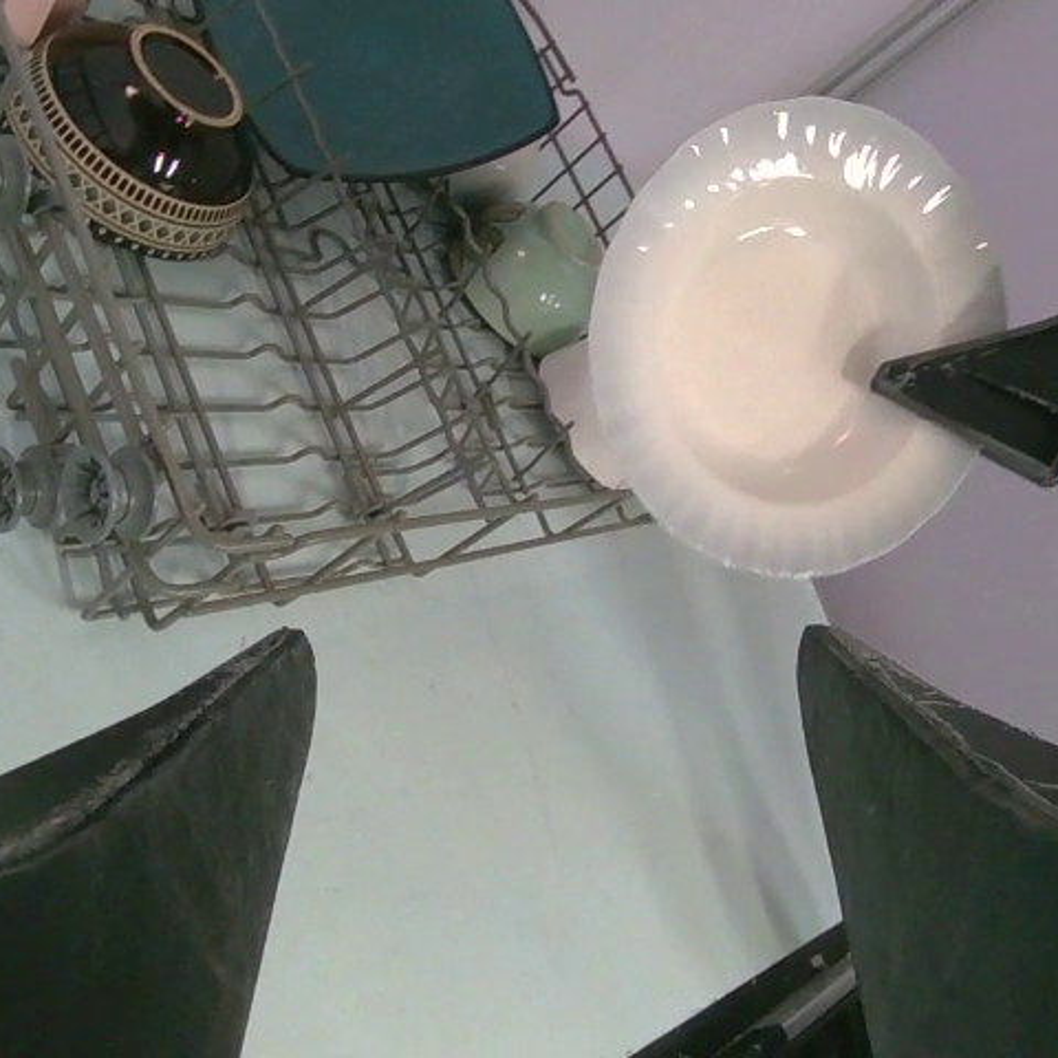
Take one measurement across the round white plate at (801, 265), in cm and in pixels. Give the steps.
Physical size ≈ 18.4 cm
Edges: (739, 565), (847, 104)
Apparent size = sqrt((847 - 739)^2 + (565 - 104)^2) = 473 px
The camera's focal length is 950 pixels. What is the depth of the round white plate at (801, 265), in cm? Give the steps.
Depth = focal length * physical size / apparent size = 950 * 18.4 / 473 = 37.0 cm
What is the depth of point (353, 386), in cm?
51.3
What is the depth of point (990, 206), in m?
0.847
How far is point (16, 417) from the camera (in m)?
0.362
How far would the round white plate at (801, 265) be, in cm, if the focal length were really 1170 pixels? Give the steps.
Depth = focal length * physical size / apparent size = 1170 * 18.4 / 473 = 45.5 cm
